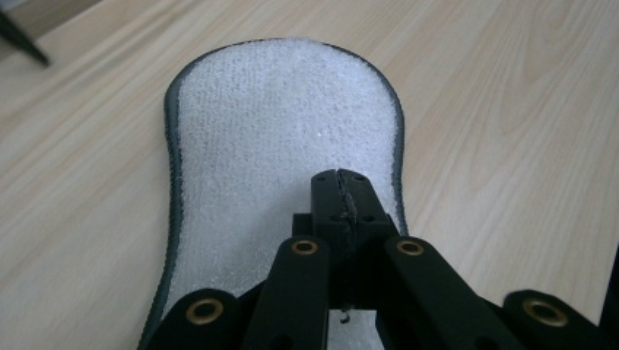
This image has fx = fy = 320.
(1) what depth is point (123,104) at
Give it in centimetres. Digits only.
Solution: 13.5
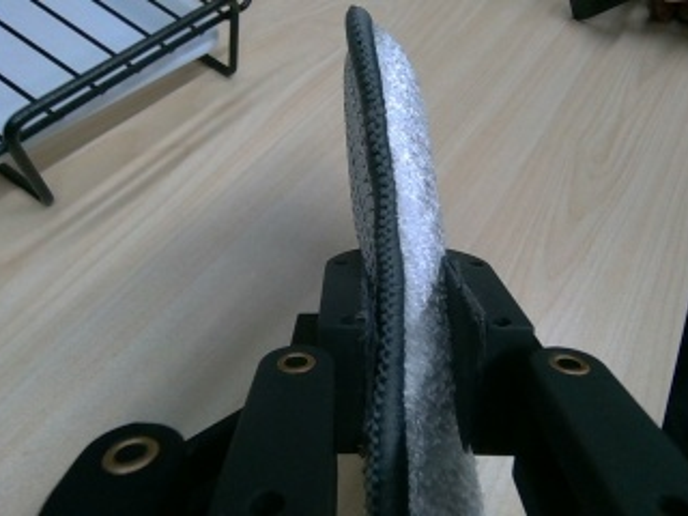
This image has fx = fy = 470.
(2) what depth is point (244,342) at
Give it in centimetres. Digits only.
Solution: 17.3
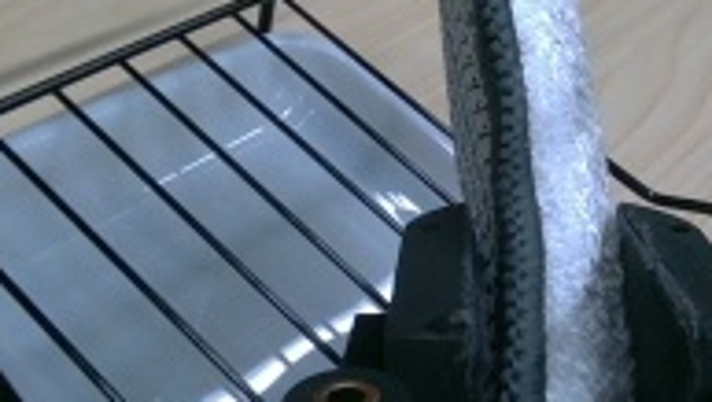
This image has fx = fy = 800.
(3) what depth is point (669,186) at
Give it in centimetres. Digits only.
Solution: 26.7
